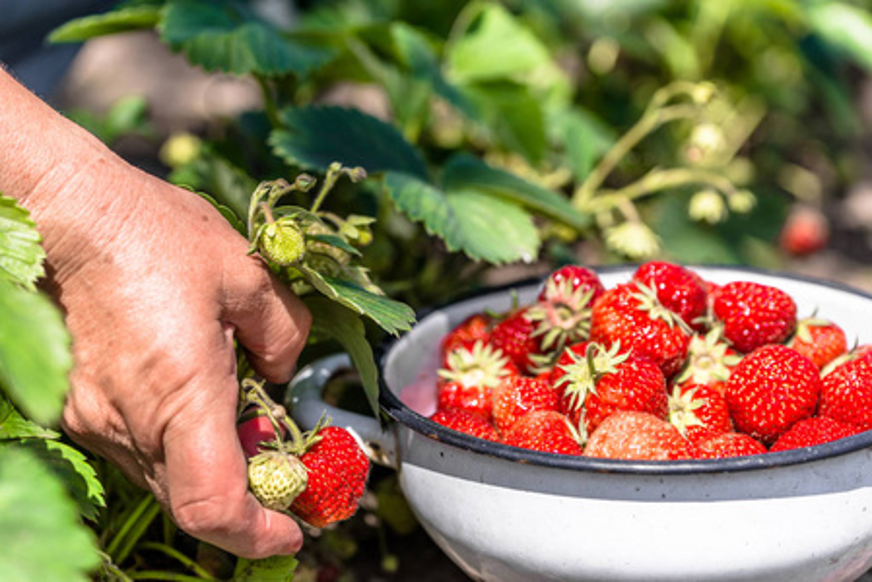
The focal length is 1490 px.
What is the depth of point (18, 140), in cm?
40.7
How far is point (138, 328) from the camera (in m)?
0.399
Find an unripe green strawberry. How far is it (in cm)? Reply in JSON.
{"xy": [276, 478], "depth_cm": 41.4}
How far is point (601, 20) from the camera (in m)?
0.857
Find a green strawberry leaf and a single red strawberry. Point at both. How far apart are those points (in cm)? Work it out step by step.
Green strawberry leaf: pixel (342, 140), depth ≈ 58.4 cm
Single red strawberry: pixel (606, 385), depth ≈ 45.8 cm
Difference across the image ≈ 12.5 cm
Depth difference = 58.4 - 45.8 = 12.6 cm
Total distance = √(difference across the image² + depth difference²) = √(12.5² + 12.6²) = 17.7 cm
